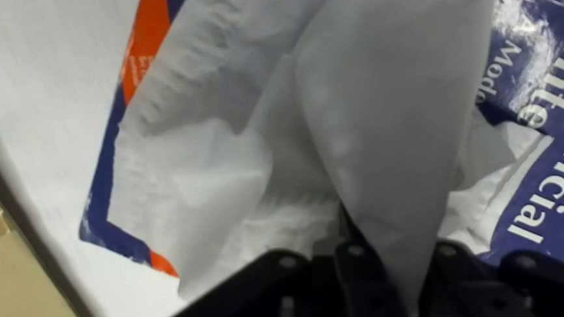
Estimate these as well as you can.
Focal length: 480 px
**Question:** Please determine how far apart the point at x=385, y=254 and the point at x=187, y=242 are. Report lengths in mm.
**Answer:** ~80 mm

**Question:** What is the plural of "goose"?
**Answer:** The plural of "goose" is "geese".

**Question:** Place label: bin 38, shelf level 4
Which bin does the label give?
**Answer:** The label gives bin 38.

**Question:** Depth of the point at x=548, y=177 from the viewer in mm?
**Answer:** ~202 mm

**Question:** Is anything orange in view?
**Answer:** Yes, there are orange areas near the left side of the white sheet.

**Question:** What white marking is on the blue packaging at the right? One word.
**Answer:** Lettering

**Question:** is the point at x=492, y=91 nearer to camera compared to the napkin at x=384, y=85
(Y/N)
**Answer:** N

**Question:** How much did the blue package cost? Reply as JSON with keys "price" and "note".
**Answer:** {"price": null, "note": "The price can't be told from the photo."}

